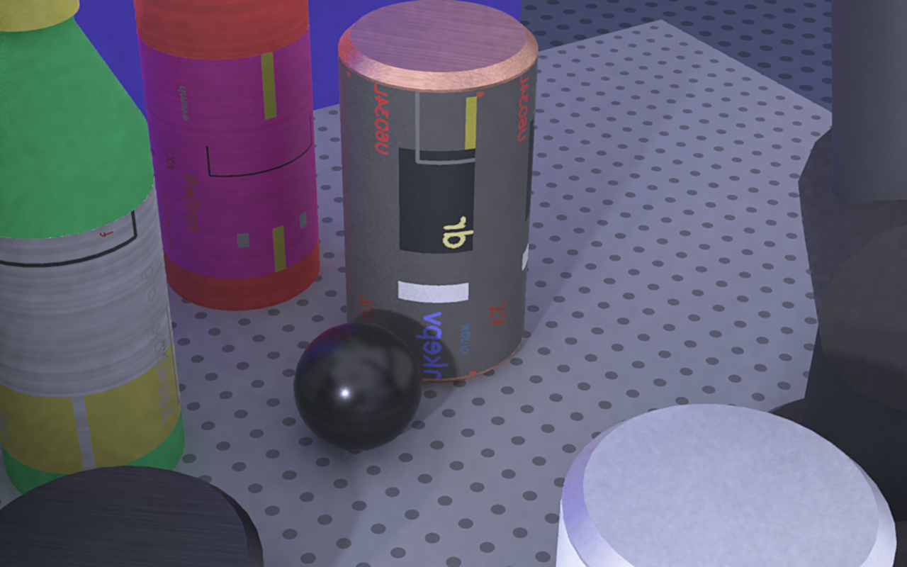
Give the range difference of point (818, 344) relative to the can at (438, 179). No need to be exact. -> -6 cm
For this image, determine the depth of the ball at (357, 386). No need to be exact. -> 45 cm
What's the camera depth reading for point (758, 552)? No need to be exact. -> 27 cm
